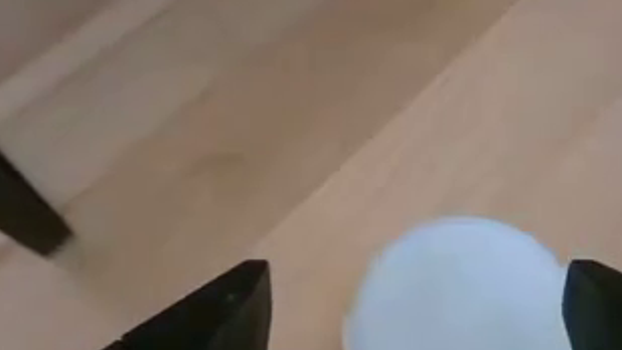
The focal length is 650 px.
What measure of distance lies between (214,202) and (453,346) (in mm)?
103

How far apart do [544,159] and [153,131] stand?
0.414 feet

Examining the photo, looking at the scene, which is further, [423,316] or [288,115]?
[288,115]

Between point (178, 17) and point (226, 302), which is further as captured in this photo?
point (178, 17)

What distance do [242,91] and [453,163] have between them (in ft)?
0.24

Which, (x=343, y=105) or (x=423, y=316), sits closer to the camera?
(x=423, y=316)

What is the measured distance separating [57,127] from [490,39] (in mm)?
147

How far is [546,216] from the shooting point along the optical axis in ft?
0.66

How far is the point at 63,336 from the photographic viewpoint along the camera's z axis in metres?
0.19

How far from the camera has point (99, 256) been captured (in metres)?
0.20

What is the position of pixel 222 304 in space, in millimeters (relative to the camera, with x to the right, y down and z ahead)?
(-12, 18, 90)

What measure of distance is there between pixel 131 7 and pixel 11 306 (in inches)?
4.15

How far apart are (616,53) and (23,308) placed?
0.21 m

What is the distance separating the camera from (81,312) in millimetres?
191

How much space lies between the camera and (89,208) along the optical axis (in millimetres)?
202

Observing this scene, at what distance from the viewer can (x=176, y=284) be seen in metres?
0.19

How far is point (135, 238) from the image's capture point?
19.9 cm

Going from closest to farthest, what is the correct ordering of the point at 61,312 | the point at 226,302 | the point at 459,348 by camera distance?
1. the point at 226,302
2. the point at 459,348
3. the point at 61,312

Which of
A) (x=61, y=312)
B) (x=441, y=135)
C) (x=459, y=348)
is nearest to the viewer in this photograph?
(x=459, y=348)

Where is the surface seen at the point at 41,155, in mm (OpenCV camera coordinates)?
(-84, -6, 209)

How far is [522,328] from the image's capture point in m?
0.12

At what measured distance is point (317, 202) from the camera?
0.666 feet

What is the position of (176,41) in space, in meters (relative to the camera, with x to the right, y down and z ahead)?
(-0.045, -0.045, 0.223)
